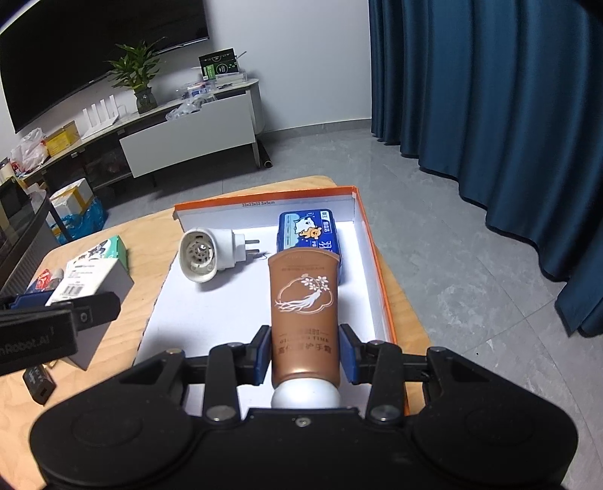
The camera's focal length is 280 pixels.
<question>What's the 3D distance the brown hand cream tube at column 303, row 301 to the blue tin at column 309, row 230?</question>
<answer>0.150 m.</answer>
<question>What's the 3D distance the spot at column 381, row 107 to the spot at column 414, row 212?</question>
<answer>0.807 m.</answer>
<question>What's the 3D distance the spot at column 430, row 68 to the tray at column 263, row 198?</question>
<answer>1.131 m.</answer>
<question>What's the 3D distance the spot at column 207, row 365 to the spot at column 231, row 142?</question>
<answer>1.257 m.</answer>
<question>What's the 3D distance the spot at column 406, row 256 to the spot at column 484, row 285?</question>
<answer>0.271 m.</answer>
<question>Need the camera-distance difference: the blue tin at column 309, row 230 minus the brown hand cream tube at column 303, row 301.</question>
<answer>0.140 m.</answer>
<question>How much farther from the viewer is the spot at column 381, row 107 than the spot at column 430, row 68?</question>
<answer>0.495 m.</answer>
<question>Is the spot at column 406, row 256 less than 1 m out from the lens?</question>
<answer>Yes.</answer>
